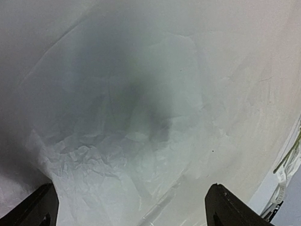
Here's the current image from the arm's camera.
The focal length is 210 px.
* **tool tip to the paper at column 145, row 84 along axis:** 3.3 cm
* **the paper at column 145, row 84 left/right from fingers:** right by 0.5 cm
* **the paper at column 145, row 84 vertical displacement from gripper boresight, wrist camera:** up by 4.6 cm
